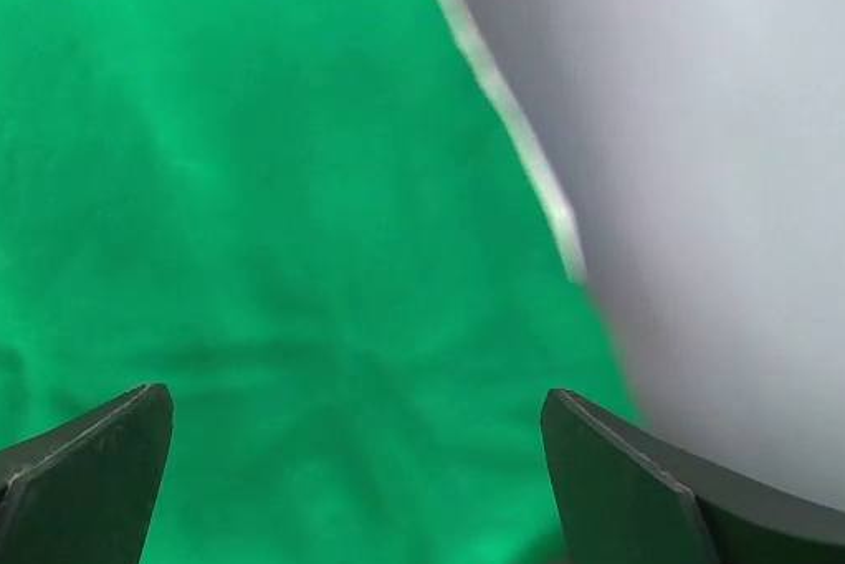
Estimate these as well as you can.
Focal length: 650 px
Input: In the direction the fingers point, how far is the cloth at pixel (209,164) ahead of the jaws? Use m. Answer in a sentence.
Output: I'd say 0.070 m.
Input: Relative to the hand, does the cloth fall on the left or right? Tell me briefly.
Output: Left for the cloth.
